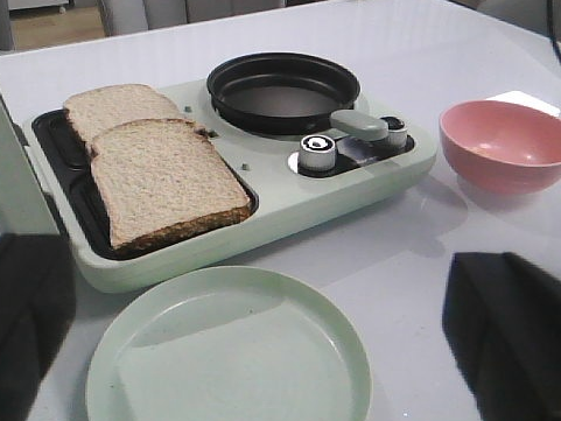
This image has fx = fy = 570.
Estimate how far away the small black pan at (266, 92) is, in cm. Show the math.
True size ≈ 15.7 cm
Edge pixels: (210, 93), (358, 93)
Size in the image = 358 − 210 = 148 px
Depth = focal length × true size / size in the image = 570 × 15.7 / 148 = 60.5 cm
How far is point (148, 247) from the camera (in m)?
0.41
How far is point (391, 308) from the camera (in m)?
0.45
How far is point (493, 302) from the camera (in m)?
0.09
